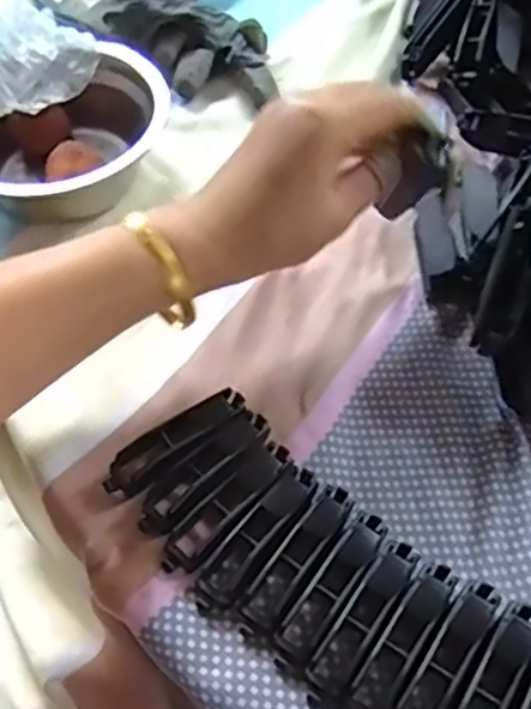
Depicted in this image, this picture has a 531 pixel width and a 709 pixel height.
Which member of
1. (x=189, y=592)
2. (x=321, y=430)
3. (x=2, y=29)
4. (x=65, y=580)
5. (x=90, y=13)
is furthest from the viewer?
(x=90, y=13)

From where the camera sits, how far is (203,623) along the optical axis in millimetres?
301

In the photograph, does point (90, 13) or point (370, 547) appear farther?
point (90, 13)

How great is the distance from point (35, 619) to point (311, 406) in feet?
0.628

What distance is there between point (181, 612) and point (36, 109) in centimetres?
31.2

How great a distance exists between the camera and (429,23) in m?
0.532

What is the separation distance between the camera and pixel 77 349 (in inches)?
12.95

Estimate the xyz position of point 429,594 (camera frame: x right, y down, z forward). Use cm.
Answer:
(6.7, 9.9, 29.5)

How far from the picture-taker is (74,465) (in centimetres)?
34.9

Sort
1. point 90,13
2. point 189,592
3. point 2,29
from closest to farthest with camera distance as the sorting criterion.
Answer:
1. point 189,592
2. point 2,29
3. point 90,13

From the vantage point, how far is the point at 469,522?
33.1 cm

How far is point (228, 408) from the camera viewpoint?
346 mm

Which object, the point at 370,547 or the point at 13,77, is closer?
the point at 370,547

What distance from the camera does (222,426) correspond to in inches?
13.39

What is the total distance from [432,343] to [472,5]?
261 millimetres

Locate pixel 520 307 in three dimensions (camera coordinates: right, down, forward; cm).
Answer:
(11.8, -2.1, 34.7)

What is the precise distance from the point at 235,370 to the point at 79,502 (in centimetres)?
10.2

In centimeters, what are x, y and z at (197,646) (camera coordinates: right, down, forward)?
(-2.9, 12.2, 29.5)

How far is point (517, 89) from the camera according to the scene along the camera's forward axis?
0.485 metres

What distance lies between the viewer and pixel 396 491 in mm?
343

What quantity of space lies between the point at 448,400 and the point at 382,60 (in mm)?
268

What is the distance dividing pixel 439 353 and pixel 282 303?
0.087m

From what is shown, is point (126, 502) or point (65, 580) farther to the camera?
point (65, 580)
